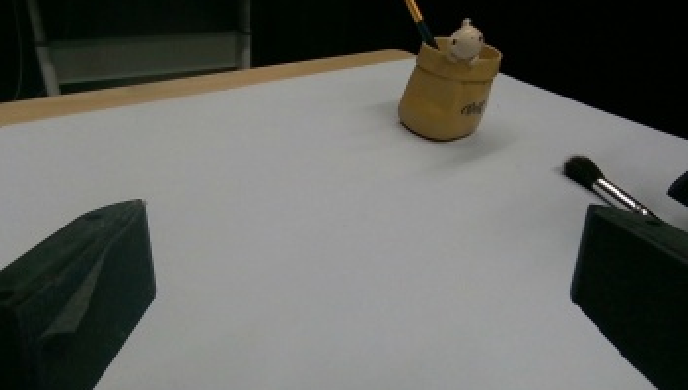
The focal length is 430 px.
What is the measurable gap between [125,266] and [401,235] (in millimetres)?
224

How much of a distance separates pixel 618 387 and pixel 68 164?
1.178ft

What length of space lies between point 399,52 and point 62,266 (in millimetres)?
714

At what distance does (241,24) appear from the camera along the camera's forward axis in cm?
171.4

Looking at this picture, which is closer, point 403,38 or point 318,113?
point 318,113

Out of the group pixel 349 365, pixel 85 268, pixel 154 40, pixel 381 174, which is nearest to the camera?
pixel 85 268

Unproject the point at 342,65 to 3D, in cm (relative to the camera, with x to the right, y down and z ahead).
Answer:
(-0.4, -18.2, 60.4)

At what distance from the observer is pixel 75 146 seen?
31.5cm

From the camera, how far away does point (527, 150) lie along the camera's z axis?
1.377ft

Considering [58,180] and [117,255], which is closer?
[117,255]

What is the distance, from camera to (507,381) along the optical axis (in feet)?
0.669

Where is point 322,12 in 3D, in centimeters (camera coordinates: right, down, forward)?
(-9.0, -74.0, 173.2)

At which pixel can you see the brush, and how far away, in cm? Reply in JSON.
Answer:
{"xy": [608, 188], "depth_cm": 35.4}

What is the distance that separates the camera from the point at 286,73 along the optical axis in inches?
21.36

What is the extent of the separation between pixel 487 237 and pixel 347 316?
0.126 metres

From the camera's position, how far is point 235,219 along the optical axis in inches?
10.74

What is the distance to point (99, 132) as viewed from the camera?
1.110 feet

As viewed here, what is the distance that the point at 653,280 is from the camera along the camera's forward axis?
0.237 ft
